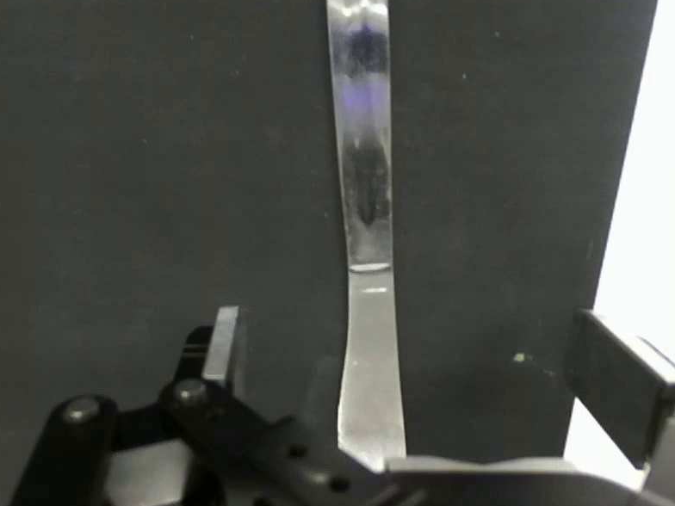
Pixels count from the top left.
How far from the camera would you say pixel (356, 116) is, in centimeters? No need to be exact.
18 centimeters.
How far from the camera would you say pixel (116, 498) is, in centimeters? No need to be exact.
11 centimeters.
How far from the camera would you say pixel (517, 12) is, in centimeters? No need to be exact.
17 centimeters.
